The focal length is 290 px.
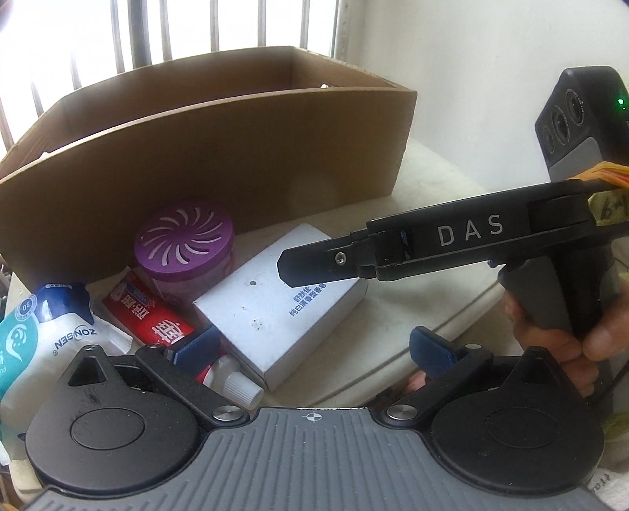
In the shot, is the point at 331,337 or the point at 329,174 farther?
the point at 329,174

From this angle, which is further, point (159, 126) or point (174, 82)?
point (174, 82)

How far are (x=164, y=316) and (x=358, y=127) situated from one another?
0.602ft

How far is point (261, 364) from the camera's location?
13.2 cm

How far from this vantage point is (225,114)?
0.145 m

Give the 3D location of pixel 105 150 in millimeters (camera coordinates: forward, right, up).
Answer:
(119, -113, 59)

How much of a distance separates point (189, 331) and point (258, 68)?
14.64 inches

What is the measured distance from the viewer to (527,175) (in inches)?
17.83

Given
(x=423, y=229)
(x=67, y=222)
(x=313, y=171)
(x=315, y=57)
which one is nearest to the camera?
(x=423, y=229)

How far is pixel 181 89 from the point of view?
322 millimetres

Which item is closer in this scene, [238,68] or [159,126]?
[159,126]

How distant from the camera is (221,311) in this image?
0.489 ft

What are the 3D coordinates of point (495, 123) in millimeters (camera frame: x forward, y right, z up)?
(469, 351, 275)

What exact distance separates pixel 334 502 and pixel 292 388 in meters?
0.123

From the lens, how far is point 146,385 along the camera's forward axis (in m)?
0.081

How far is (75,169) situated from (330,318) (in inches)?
6.65

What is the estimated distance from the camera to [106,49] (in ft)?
1.276

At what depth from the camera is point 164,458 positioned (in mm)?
43

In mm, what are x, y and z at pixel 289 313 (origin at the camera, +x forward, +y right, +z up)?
(152, -16, -27)

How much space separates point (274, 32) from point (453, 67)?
426 millimetres

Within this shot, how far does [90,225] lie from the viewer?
0.140 meters

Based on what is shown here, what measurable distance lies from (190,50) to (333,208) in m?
0.590

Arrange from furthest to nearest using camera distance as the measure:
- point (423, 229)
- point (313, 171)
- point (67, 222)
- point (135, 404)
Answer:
point (313, 171), point (67, 222), point (423, 229), point (135, 404)
